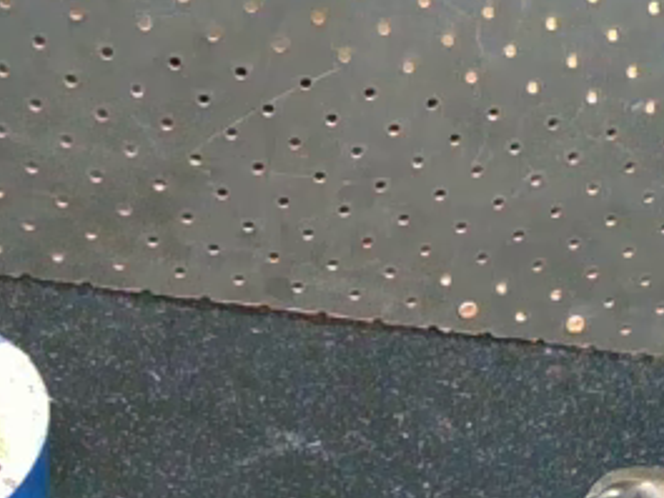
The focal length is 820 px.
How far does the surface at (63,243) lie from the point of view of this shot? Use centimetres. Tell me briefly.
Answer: The surface at (63,243) is at a depth of 34.7 cm.
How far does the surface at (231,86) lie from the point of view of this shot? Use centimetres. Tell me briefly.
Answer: The surface at (231,86) is at a depth of 32.3 cm.
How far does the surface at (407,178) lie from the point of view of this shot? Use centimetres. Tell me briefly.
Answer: The surface at (407,178) is at a depth of 34.8 cm.
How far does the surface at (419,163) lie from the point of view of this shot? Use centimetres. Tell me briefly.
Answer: The surface at (419,163) is at a depth of 34.5 cm.
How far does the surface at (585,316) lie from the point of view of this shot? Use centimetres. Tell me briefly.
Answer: The surface at (585,316) is at a depth of 38.6 cm.
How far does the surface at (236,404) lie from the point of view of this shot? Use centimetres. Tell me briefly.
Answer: The surface at (236,404) is at a depth of 31.2 cm.
